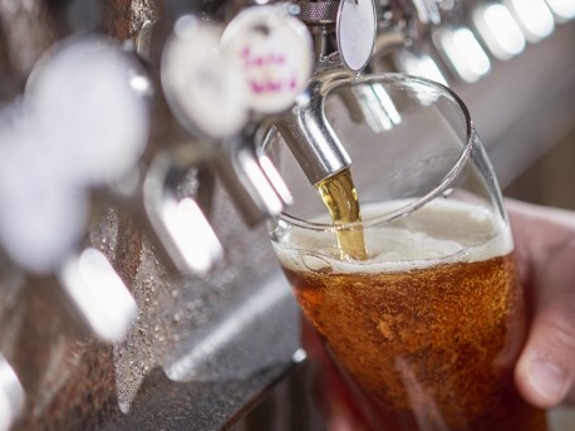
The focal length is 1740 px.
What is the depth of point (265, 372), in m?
0.72
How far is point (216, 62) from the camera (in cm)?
56.9
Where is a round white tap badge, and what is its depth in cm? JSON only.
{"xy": [269, 57], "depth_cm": 57.3}
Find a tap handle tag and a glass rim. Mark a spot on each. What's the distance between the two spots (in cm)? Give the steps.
Tap handle tag: pixel (89, 109), depth ≈ 54.9 cm
Glass rim: pixel (412, 201), depth ≈ 67.2 cm
Gap across the image ≈ 10.8 cm
Depth gap = 67.2 - 54.9 = 12.3 cm
Total distance = √(gap across the image² + depth gap²) = √(10.8² + 12.3²) = 16.4 cm
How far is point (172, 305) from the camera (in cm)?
71.1
